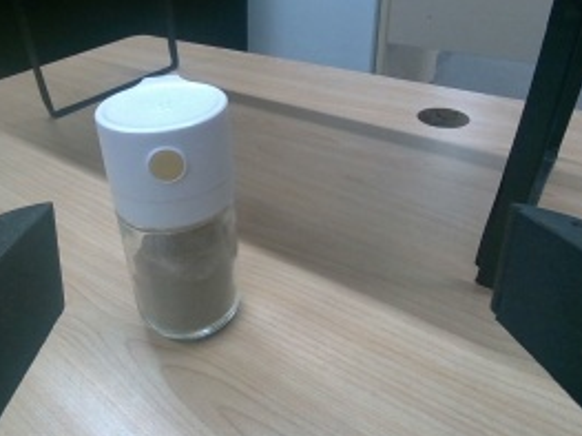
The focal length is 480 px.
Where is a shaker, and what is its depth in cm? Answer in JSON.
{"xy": [173, 218], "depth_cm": 26.5}
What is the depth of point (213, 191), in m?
0.27
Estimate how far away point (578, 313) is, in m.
0.07
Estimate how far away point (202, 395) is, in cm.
28.9
